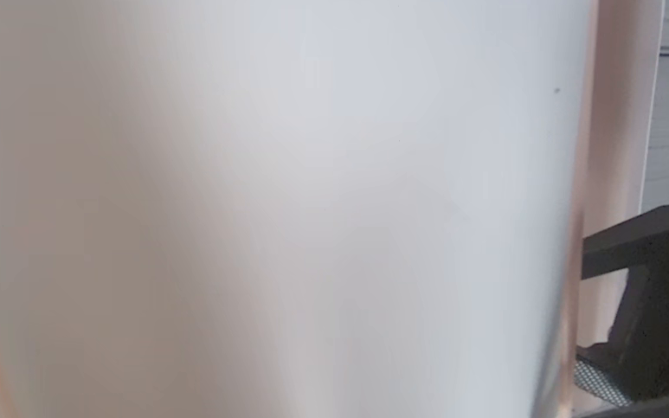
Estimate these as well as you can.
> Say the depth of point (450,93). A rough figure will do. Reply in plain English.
7cm.
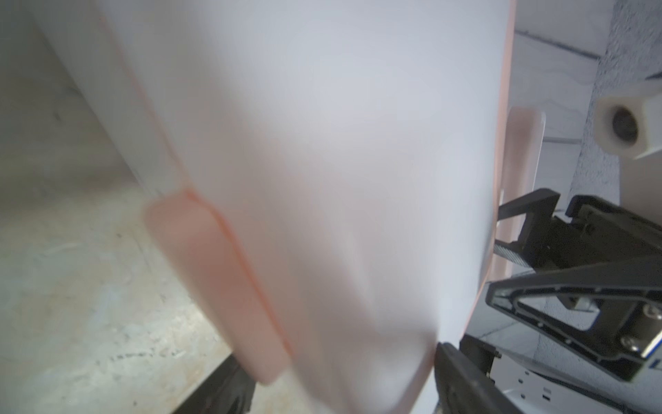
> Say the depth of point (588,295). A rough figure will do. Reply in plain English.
11cm.
